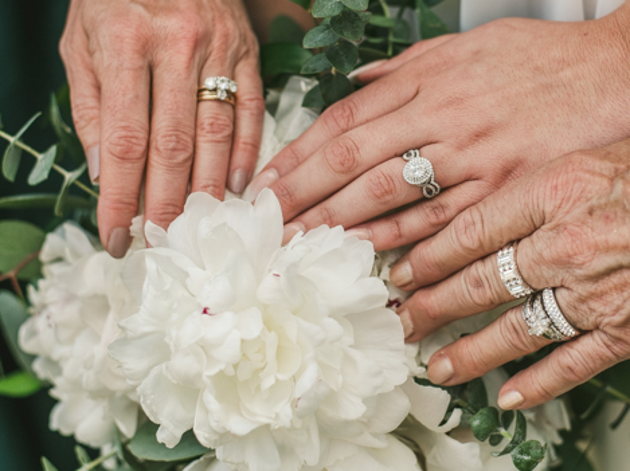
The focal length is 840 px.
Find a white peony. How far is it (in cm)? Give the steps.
Pixel: (261, 338)
Edge pixels: (135, 255), (398, 424)
Span in pixels = √((398 - 135)² + (424 - 255)²) = 313 px
Physical span ≈ 10.5 cm
Depth = focal length · physical span / span in pixels = 840 · 10.5 / 313 = 28.2 cm
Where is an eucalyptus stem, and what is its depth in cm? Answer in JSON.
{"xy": [7, 138], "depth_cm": 35.6}
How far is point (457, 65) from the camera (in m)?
0.362
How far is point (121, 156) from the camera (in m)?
0.348
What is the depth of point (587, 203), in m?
0.312
